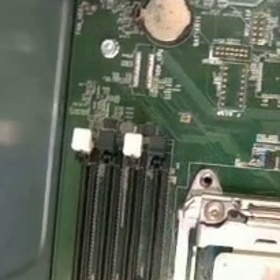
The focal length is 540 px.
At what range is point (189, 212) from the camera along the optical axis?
0.743 ft

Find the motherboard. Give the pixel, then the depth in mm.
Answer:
[272,81], 224 mm

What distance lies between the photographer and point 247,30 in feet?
0.743

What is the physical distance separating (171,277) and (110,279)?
26mm

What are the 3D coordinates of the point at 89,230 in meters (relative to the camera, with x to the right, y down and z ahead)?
(-0.020, 0.038, 0.233)

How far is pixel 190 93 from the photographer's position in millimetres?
230

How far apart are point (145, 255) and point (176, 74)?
78 mm

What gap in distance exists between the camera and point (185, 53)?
231 mm

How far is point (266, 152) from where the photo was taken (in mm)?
223

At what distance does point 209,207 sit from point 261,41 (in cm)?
7.3

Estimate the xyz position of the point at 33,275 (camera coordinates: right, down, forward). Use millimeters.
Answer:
(-42, 54, 227)

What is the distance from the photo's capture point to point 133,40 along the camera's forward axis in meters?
0.236

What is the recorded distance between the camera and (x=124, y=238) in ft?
0.763

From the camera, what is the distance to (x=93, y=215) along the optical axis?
0.775 feet

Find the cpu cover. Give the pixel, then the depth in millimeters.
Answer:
(265, 216), 217 millimeters

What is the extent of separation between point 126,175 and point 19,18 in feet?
0.246
